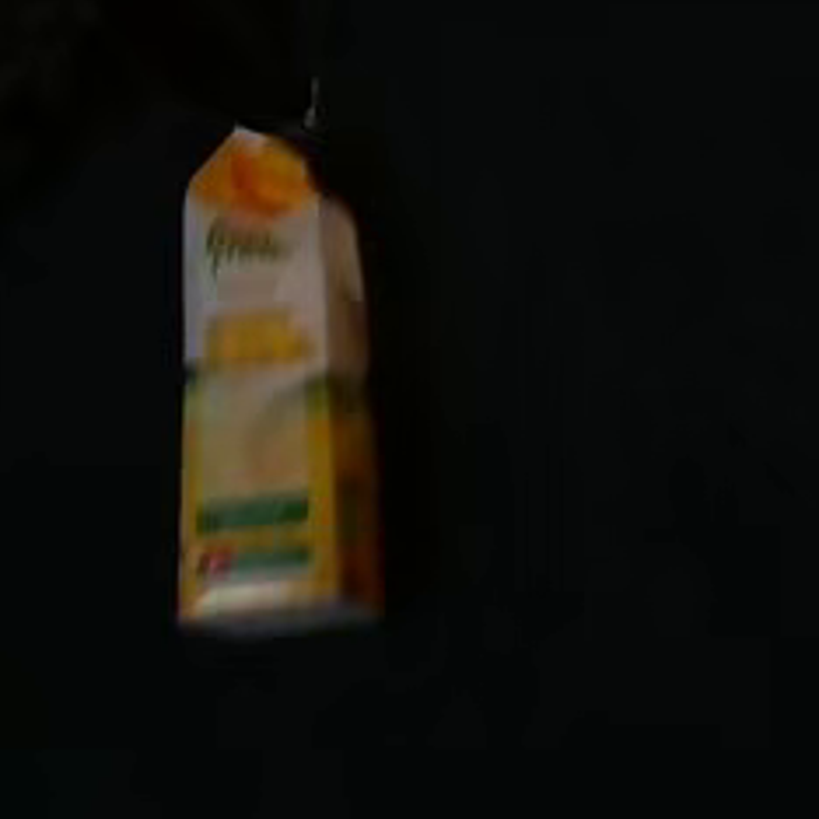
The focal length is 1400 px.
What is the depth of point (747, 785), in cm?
56.5
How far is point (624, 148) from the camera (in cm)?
67.0
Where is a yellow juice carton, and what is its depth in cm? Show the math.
Pixel: (278, 446)
Opposite edges: (187, 381), (362, 381)
Apparent size = 362 - 187 = 175 px
Real size ~ 7.1 cm
Distance from the camera = focal length * real size / apparent size = 1400 * 7.1 / 175 = 56.8 cm
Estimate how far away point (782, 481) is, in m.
0.600
